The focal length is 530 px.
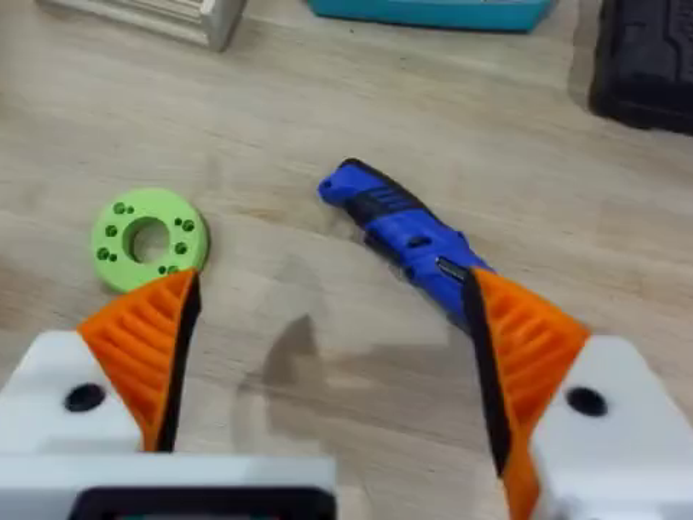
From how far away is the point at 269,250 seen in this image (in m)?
0.434

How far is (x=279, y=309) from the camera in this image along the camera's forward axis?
0.424 meters

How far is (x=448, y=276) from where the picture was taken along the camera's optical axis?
1.248ft

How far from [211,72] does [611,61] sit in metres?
0.335

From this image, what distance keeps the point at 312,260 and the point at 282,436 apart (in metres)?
0.140

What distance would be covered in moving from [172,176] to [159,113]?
61mm

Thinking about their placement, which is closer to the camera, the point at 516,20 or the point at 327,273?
the point at 327,273

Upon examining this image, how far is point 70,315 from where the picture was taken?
0.416 m

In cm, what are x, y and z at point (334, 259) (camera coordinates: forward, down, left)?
(43.5, -0.1, 1.0)

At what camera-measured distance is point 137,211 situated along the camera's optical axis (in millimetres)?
413

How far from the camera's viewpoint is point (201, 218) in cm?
43.6

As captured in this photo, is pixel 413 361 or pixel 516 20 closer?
pixel 413 361

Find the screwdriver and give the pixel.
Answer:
[413, 239]

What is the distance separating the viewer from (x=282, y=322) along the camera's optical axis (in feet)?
1.385

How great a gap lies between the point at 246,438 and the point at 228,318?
93 millimetres

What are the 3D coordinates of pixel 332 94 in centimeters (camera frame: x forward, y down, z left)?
(46.6, -14.7, 1.2)

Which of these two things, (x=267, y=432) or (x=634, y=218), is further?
(x=634, y=218)

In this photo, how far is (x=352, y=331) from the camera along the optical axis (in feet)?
1.390
